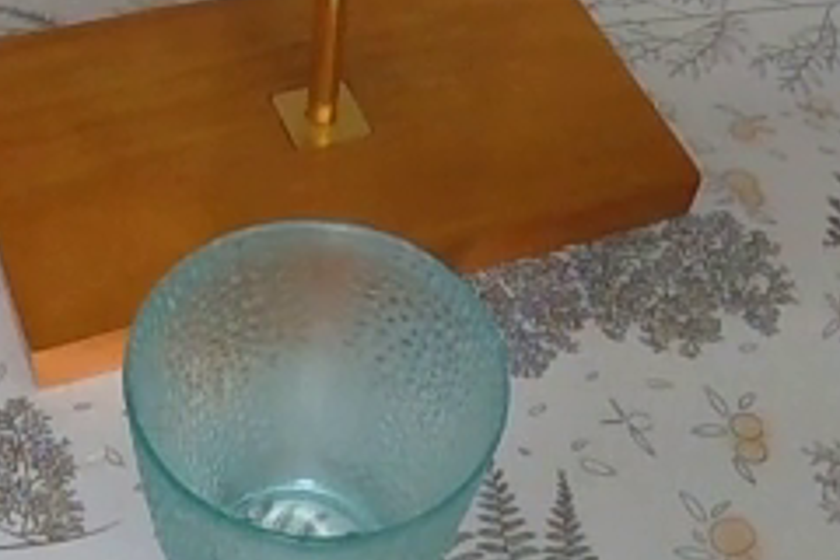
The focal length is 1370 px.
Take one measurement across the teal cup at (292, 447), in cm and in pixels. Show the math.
True size ≈ 7.3 cm
Edges: (145, 481), (507, 398)
Apparent size = √((507 - 145)² + (481 - 398)²) = 371 px
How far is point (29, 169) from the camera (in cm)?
39.7
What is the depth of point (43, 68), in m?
0.419
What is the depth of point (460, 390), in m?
0.292
